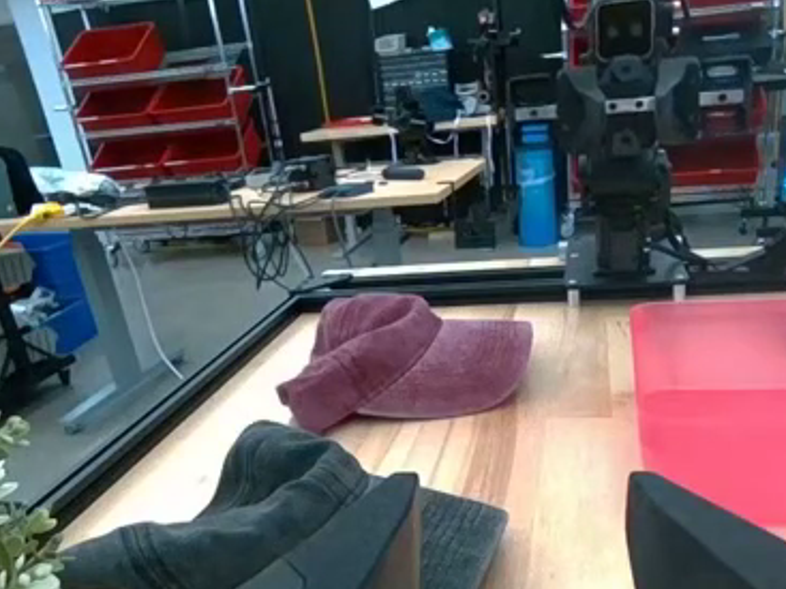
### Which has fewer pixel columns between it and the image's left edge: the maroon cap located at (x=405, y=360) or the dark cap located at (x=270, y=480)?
the dark cap

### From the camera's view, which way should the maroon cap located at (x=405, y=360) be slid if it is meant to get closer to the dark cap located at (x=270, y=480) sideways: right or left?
left

